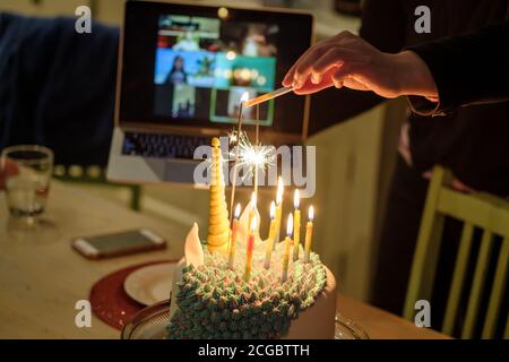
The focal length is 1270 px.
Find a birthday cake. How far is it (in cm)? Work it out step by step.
Position in the image: (250, 277)
Edge pixels: (184, 248), (334, 318)
Apparent span = √((334 − 184)² + (318 − 248)²) = 166 px
Real span ≈ 18.0 cm
Distance from the camera = focal length × real span ÷ apparent span = 1270 × 18.0 ÷ 166 = 137.7 cm
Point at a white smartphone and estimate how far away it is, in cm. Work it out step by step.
Position in the image: (118, 243)
Edge pixels: (72, 247), (165, 240)
Apparent span = √((165 − 72)² + (247 − 240)²) = 93 px
Real span ≈ 14.2 cm
Distance from the camera = focal length × real span ÷ apparent span = 1270 × 14.2 ÷ 93 = 193.9 cm
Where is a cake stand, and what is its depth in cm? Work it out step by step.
Position in the image: (160, 320)
Edge pixels: (128, 322), (368, 336)
Apparent span = √((368 − 128)² + (336 − 322)²) = 240 px
Real span ≈ 27.4 cm
Distance from the camera = focal length × real span ÷ apparent span = 1270 × 27.4 ÷ 240 = 145.0 cm
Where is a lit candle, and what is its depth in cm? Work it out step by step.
Position in the image: (278, 209)
Edge pixels: (273, 249), (279, 177)
Apparent span = √((279 − 273)² + (249 − 177)²) = 72 px
Real span ≈ 8.2 cm
Distance from the camera = focal length × real span ÷ apparent span = 1270 × 8.2 ÷ 72 = 144.6 cm
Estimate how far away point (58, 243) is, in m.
1.952
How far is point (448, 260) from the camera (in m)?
2.090
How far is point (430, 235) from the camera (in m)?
1.926
